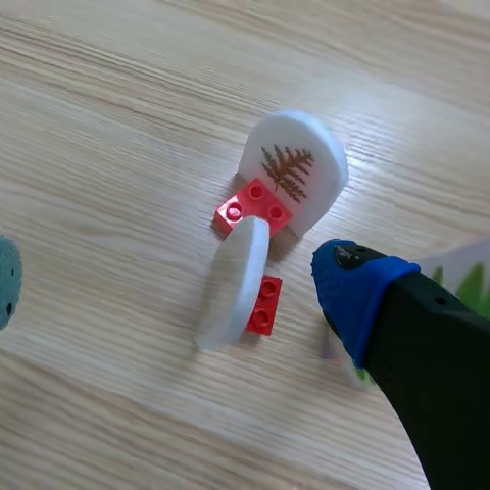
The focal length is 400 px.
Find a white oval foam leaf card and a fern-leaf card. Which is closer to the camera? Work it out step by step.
White oval foam leaf card: pixel (231, 296), depth ~ 16.0 cm
Fern-leaf card: pixel (292, 152), depth ~ 19.3 cm
Comparison: 16.0 < 19.3
Answer: white oval foam leaf card
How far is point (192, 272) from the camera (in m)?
0.245
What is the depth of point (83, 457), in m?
0.218
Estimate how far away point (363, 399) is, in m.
0.235
